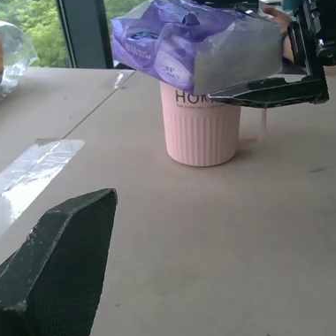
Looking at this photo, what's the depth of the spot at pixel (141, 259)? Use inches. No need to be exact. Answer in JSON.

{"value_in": 10}

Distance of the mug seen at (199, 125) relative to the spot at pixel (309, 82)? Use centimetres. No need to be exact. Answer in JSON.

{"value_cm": 12}

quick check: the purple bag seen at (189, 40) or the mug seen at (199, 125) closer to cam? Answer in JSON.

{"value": "purple bag"}

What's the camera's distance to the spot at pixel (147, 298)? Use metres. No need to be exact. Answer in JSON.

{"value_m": 0.23}

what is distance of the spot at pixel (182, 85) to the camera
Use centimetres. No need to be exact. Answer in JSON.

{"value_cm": 26}

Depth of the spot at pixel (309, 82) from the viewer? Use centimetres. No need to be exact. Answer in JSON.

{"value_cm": 24}

